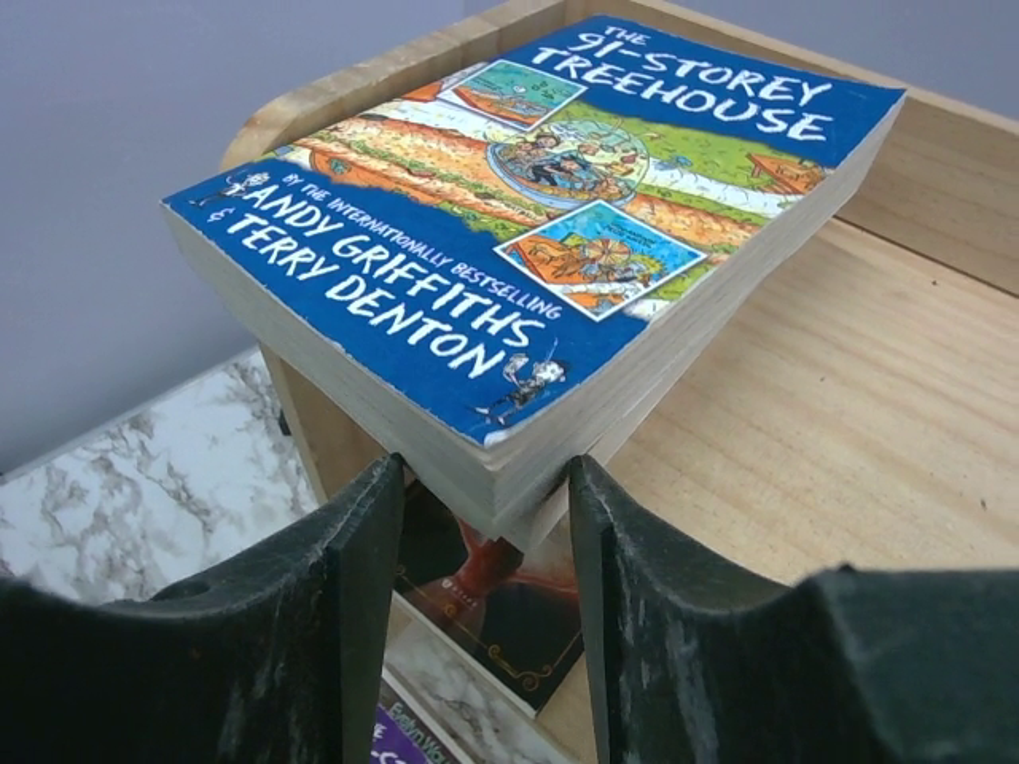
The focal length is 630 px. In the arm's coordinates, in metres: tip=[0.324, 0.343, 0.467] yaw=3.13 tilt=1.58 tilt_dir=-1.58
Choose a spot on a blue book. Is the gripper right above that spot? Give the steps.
Blue book: pixel (500, 255)
Where the gripper would land: (490, 468)
Gap right in the image ≈ 0.001 m
Gap up in the image ≈ 0.042 m
Image right, in the arm's axes = (cos(yaw), sin(yaw)) = (cos(3.13), sin(3.13)) = (-1.000, 0.012)
Image up, in the arm's axes = (-sin(yaw), cos(yaw)) = (-0.012, -1.000)
Move = gap right · image right + gap up · image up = 0.001 · (-1.000, 0.012) + 0.042 · (-0.012, -1.000) = (-0.002, -0.042) m
New position = tip + move = (0.324, 0.343) + (-0.002, -0.042) = (0.322, 0.301) m
Distance to move = √((-0.002)² + (-0.042)²) = 0.042 m
Lined up (within 0.02 m)? 0.042 ≥ 0.02, so no
